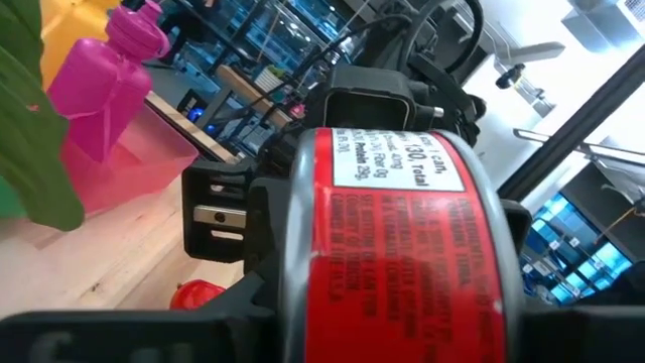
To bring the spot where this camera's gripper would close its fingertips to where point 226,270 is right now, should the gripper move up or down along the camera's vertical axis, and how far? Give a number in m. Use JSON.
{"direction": "down", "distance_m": 0.089}

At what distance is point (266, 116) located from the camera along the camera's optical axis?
1763 mm

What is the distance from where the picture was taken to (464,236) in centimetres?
6.1

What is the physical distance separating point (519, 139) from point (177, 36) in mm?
4444

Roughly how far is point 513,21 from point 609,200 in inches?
99.52

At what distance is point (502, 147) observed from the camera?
4.149 m

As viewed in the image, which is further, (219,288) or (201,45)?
(201,45)

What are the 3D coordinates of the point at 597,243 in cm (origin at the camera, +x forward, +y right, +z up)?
(398.6, 336.9, -72.6)

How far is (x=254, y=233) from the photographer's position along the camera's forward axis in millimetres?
167

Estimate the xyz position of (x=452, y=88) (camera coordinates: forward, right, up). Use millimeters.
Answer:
(229, 90, 68)

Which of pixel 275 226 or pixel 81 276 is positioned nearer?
pixel 275 226

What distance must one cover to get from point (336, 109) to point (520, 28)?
446.7cm

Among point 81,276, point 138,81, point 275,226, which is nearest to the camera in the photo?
point 275,226

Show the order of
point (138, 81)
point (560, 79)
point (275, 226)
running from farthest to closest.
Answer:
point (560, 79) → point (138, 81) → point (275, 226)

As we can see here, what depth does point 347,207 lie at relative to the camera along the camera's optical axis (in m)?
0.065

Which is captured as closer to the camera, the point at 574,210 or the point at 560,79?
the point at 560,79

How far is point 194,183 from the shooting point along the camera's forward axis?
0.177 m

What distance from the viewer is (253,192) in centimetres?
15.7

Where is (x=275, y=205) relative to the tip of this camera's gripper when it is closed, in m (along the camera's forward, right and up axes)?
(0.041, -0.033, 0.010)

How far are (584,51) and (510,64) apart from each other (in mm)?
930

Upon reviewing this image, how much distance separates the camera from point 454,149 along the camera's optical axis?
0.084 m

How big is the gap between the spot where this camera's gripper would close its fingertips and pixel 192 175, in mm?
107

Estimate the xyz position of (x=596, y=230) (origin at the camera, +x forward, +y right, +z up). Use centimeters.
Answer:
(399.4, 336.4, -56.6)

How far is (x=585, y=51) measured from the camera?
123.78 inches

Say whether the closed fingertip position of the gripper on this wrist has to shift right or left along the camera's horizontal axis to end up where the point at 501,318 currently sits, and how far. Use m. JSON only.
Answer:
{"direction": "right", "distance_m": 0.019}

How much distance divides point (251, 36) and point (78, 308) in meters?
4.428
